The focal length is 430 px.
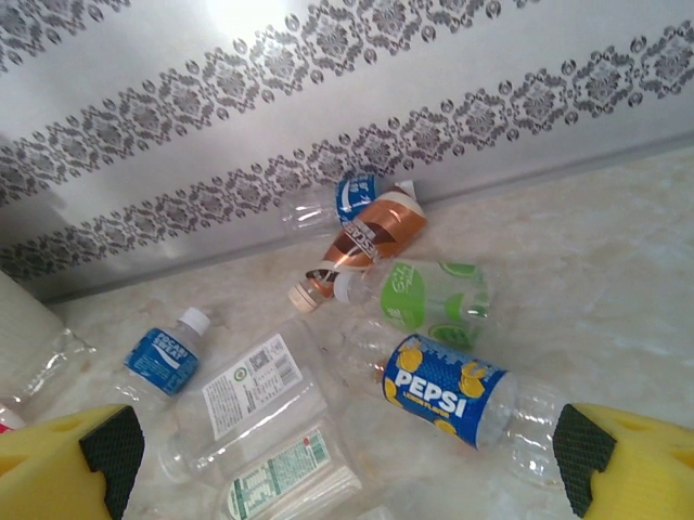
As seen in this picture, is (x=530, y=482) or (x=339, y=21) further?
(x=339, y=21)

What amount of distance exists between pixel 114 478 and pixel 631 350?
339mm

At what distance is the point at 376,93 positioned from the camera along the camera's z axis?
45.1 cm

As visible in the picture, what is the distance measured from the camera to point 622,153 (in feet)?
1.493

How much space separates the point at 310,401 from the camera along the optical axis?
13.47 inches

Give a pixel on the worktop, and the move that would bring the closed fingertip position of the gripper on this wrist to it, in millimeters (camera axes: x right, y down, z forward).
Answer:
(607, 271), offset (220, -30, 265)

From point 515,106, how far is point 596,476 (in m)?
0.439

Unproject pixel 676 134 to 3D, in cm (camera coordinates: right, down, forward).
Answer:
(34.8, -13.7, 44.7)

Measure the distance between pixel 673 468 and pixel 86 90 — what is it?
0.583 m

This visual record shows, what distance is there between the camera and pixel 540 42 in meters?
0.400

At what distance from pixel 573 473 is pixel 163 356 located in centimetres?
41.5

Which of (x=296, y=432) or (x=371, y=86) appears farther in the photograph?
(x=371, y=86)

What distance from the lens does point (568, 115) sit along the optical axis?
0.446 m

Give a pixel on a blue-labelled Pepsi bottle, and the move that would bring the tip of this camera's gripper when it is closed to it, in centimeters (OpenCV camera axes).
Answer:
(449, 407), offset (6.6, 5.8, 18.4)

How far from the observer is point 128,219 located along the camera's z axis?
0.613 meters

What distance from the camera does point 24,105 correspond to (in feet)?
1.626

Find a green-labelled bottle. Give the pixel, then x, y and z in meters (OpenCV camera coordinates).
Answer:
(428, 298), at (0.065, 0.027, 0.341)

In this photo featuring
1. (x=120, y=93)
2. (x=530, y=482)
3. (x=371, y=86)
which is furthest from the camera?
(x=120, y=93)

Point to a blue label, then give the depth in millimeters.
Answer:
(163, 363), 427 millimeters

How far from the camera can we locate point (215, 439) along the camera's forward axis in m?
0.336

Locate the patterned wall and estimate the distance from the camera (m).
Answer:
(324, 108), 0.468 m

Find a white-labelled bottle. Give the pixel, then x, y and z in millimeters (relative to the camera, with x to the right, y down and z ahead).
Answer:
[255, 391], at (-76, 106, 355)

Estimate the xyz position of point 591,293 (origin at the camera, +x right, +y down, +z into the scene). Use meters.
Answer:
(0.203, 0.024, 0.351)
